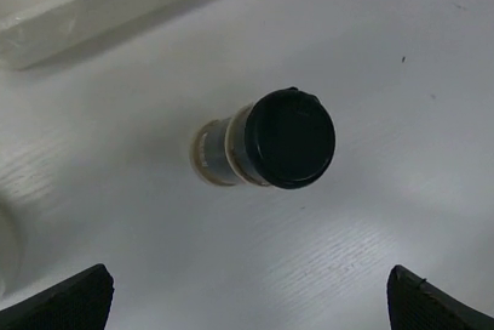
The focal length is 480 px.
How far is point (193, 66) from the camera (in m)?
0.283
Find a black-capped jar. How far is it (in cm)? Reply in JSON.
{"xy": [277, 142], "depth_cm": 19.3}
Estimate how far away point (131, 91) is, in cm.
27.1
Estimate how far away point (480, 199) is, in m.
0.373
